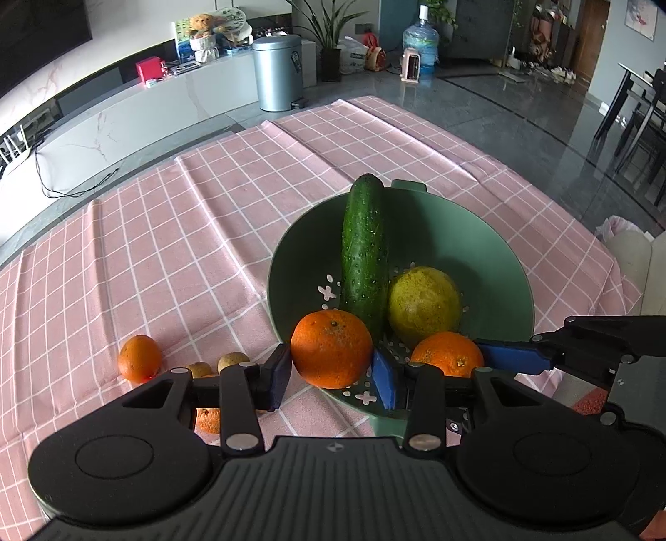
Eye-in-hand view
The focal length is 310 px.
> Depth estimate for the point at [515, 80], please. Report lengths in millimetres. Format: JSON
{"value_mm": 2288}
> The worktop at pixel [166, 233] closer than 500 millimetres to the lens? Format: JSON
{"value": true}
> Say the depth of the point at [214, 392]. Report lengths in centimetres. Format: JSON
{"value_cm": 9.0}
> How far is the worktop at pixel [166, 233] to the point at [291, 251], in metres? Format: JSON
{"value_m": 0.211}
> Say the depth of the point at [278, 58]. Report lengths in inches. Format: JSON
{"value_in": 47.2}
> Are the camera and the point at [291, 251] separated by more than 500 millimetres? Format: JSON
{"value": false}
